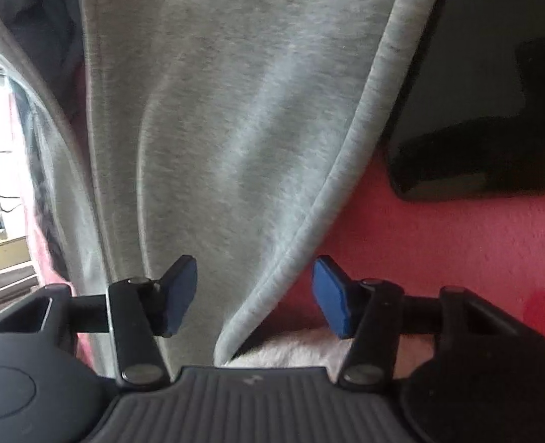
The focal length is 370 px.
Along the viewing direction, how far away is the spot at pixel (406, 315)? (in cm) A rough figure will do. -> Somewhere near 9 centimetres.
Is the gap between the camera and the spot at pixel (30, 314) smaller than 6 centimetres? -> No
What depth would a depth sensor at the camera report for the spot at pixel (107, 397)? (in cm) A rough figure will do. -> Close to 5 centimetres.
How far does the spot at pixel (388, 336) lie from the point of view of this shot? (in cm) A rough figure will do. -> The camera is 7 centimetres from the spot at pixel (388, 336).
